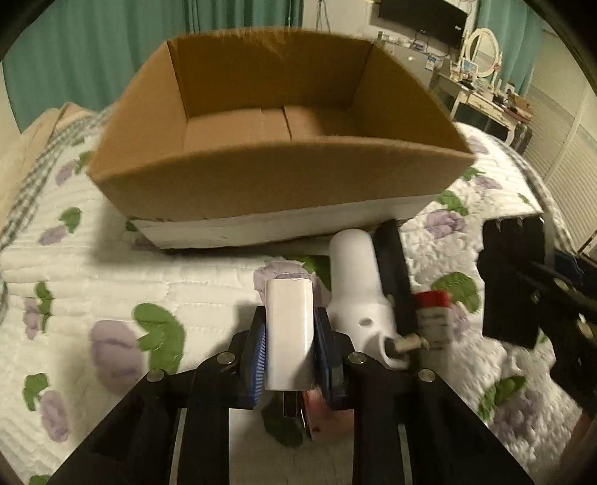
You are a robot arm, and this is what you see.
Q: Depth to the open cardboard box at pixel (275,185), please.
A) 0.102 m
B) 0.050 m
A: A
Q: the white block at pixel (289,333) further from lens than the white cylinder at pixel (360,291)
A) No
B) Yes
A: A
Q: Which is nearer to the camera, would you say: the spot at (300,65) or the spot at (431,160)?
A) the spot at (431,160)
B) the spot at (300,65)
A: A
